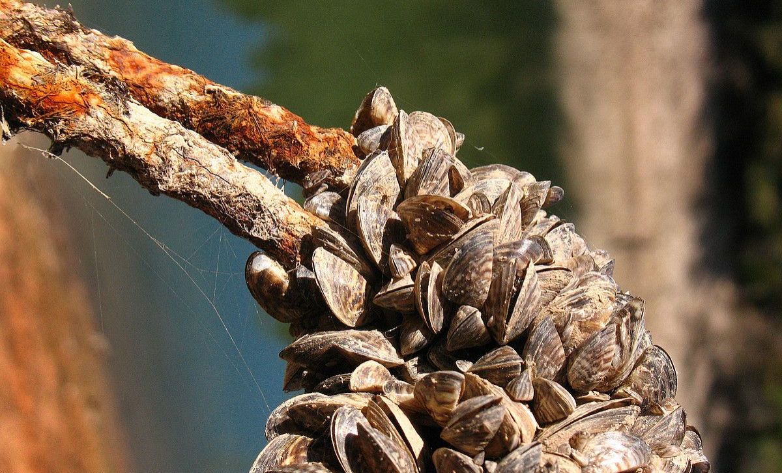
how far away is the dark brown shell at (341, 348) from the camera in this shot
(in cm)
18
